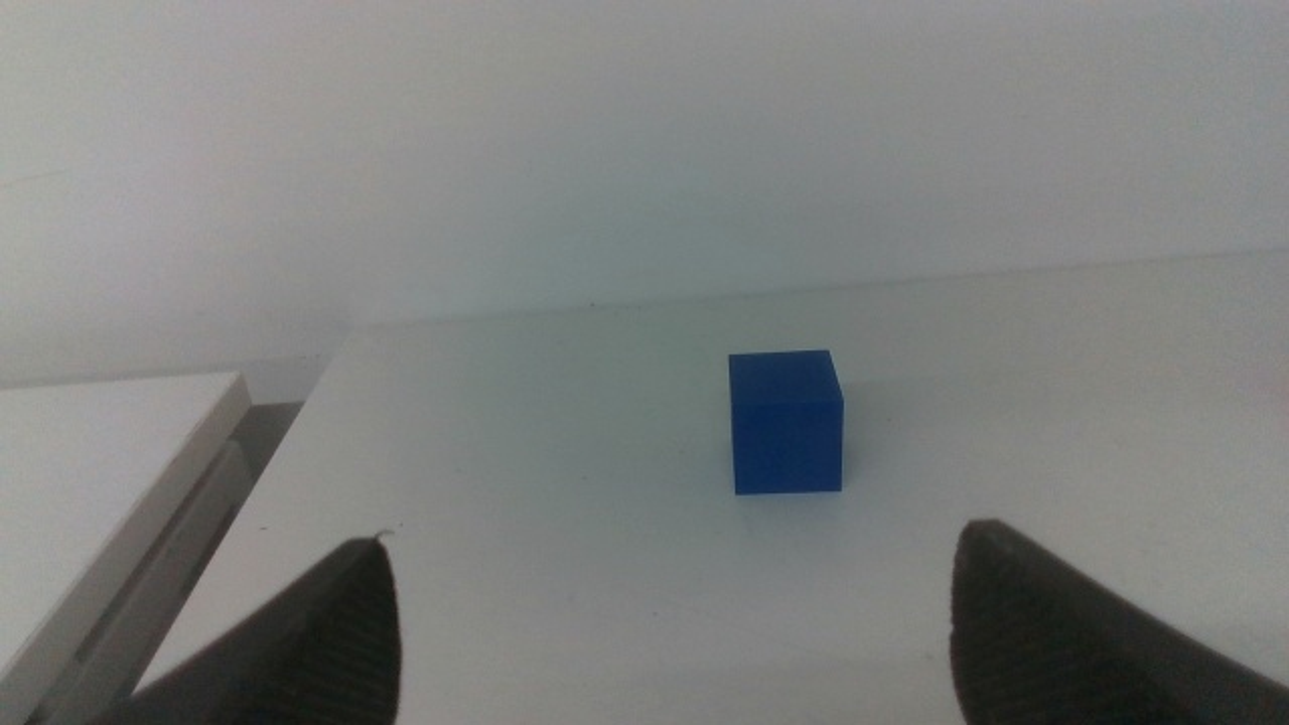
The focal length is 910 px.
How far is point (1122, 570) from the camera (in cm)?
36.5
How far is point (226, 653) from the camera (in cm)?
8.7
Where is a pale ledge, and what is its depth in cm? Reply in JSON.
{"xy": [121, 474], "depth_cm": 50.2}
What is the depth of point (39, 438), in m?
0.547
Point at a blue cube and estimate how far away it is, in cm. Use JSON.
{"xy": [784, 421], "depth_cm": 40.5}
